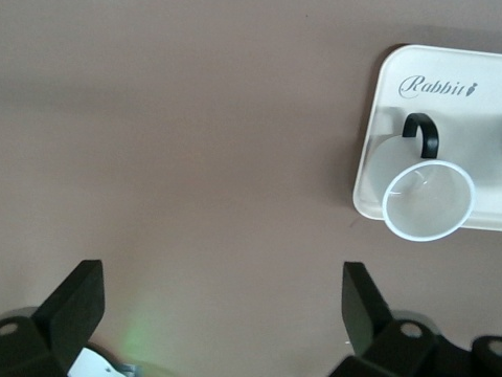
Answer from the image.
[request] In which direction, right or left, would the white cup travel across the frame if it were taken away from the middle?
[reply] Right.
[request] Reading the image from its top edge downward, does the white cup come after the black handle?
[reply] Yes.
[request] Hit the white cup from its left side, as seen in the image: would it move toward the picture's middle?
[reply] No.
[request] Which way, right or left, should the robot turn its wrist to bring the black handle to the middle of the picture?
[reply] Right.
